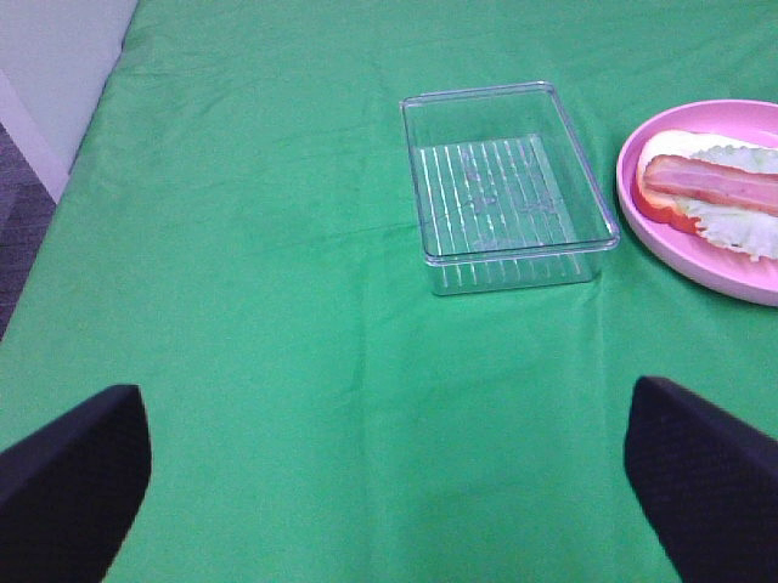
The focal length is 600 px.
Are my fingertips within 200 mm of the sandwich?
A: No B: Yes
A
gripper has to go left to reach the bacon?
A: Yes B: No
B
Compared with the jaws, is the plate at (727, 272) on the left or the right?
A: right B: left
A
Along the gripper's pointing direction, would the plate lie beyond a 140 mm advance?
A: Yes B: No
A
